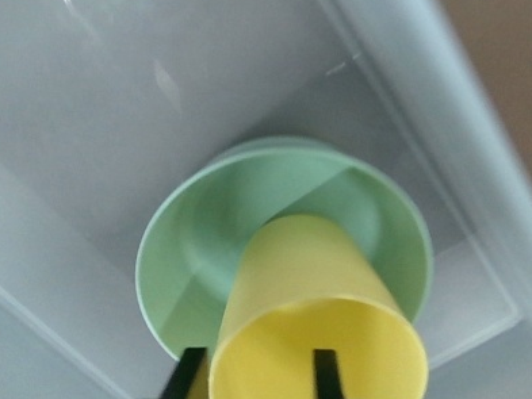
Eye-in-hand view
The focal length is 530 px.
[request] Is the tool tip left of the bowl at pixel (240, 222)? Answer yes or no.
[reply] No.
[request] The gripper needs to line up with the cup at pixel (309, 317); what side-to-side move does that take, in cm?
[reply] 1.8cm right.
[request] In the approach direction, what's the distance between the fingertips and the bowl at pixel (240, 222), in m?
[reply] 0.097m.
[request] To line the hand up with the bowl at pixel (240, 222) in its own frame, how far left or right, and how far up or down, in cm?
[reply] 1.5cm left, 3.3cm up.
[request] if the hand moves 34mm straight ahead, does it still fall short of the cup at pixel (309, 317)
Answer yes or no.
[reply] Yes.
